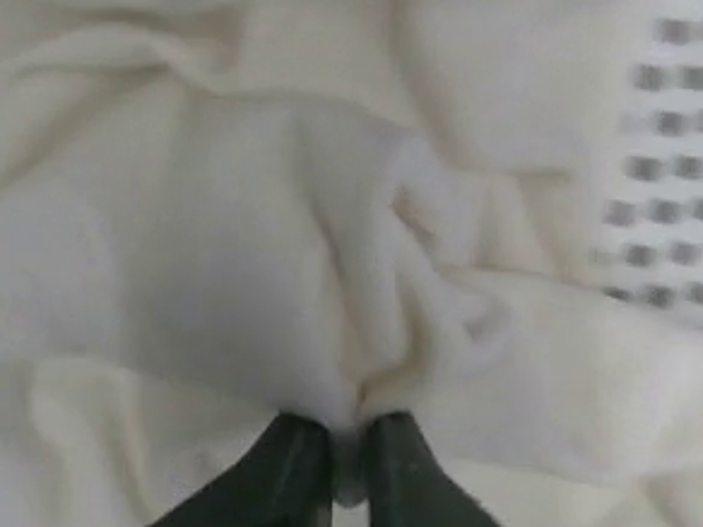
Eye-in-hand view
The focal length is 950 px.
<question>What is the true 3D distance from the point at (699,200) to the point at (210,458)? Roughly is fine. Use a full sentence.</question>
<answer>The point at (699,200) and the point at (210,458) sit about 14 cm from each other.</answer>
<question>please estimate depth for the point at (6,145)
Roughly is fine. Tell me briefly.</question>
<answer>The scene depth at the point at (6,145) is 13 cm.</answer>
<question>What's the z-distance of the point at (699,200) from the camera? Roughly is fine. Use a full sentence.</question>
<answer>Measured from the camera, the point at (699,200) is 23 cm away.</answer>
<question>How distant is the point at (417,1) from the point at (97,475)? Roughly is fine. Use a full sentence.</question>
<answer>As the crow flies, the point at (97,475) to the point at (417,1) is 9 cm.</answer>
<question>How far off is the point at (210,458) from whoever took this picture? Roughly is fine. Use a full sentence.</question>
<answer>The estimated depth of the point at (210,458) from the camera is 14 cm.</answer>
<question>Find the depth of the point at (417,1). Roughly is fine. Use a full sentence.</question>
<answer>Seen from the camera, the point at (417,1) lies at a depth of 13 cm.</answer>
